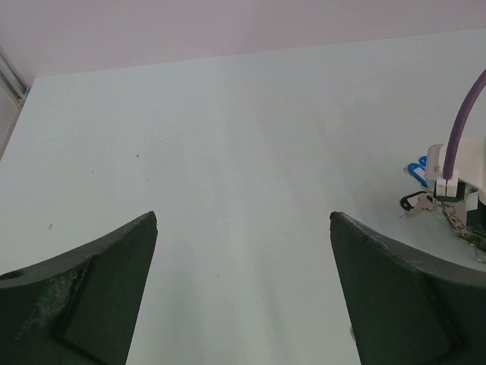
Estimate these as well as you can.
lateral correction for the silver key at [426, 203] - Right
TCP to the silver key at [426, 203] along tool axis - 15.7 cm
